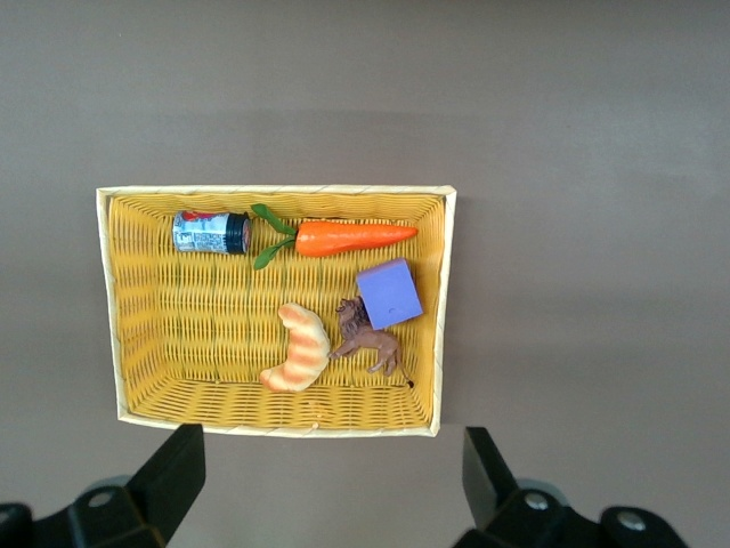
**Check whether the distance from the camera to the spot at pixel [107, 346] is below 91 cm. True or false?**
true

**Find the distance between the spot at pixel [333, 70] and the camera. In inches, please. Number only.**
20.4

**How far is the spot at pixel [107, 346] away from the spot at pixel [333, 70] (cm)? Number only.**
45.5

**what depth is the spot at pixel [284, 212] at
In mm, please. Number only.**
523

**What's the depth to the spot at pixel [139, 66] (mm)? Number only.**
519

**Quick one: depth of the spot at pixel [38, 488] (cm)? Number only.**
61.2

